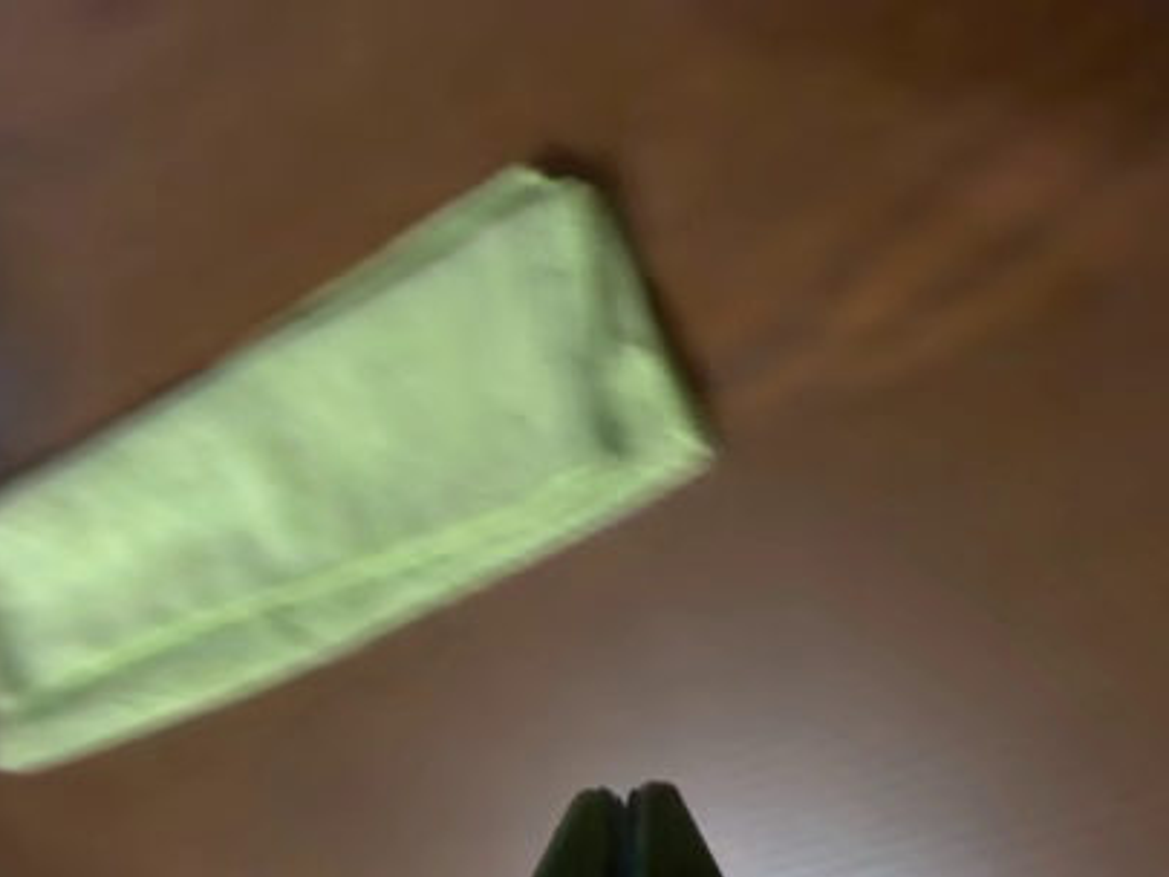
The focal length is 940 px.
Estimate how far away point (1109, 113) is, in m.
0.24
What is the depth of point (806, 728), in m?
0.28
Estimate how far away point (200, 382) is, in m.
0.33
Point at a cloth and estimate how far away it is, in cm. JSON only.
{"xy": [448, 419], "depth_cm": 29.1}
